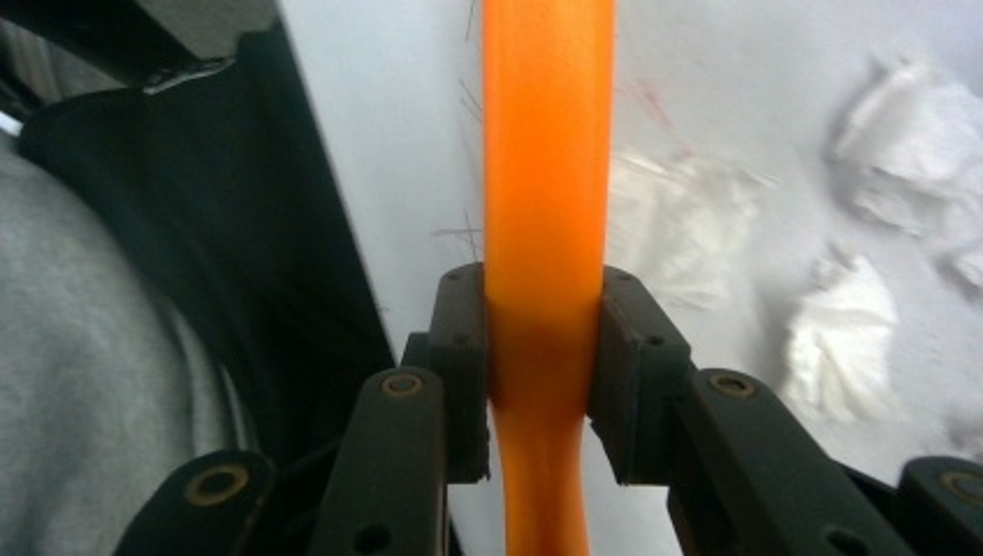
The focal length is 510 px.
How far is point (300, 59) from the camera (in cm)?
18.3
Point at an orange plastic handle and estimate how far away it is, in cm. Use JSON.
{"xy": [548, 35], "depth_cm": 7.7}
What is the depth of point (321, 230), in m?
0.270
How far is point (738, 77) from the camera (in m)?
0.150
